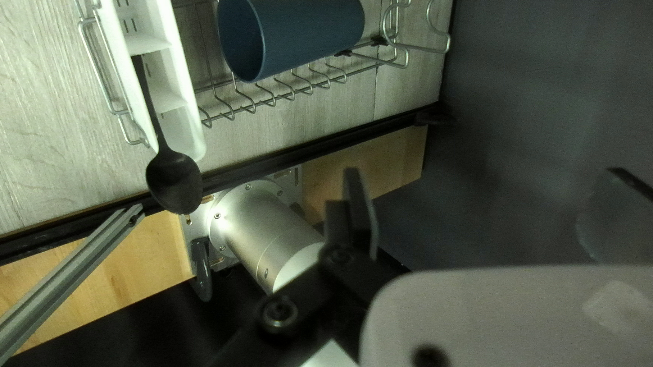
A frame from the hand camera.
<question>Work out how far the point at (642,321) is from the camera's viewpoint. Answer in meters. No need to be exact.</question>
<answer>0.07</answer>
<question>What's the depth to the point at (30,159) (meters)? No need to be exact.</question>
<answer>0.37</answer>
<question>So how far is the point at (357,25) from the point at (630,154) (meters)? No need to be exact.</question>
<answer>0.41</answer>
